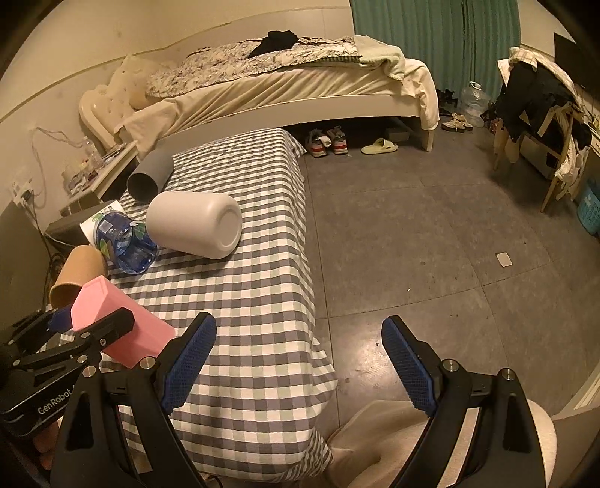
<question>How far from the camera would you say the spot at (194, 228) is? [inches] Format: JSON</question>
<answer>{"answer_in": 8.0}</answer>
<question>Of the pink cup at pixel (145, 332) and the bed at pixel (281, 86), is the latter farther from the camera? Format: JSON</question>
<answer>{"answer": true}</answer>
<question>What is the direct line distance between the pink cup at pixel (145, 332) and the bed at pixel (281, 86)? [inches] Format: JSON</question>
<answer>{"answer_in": 47.3}</answer>
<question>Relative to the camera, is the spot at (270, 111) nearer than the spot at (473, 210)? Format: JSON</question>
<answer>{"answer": false}</answer>
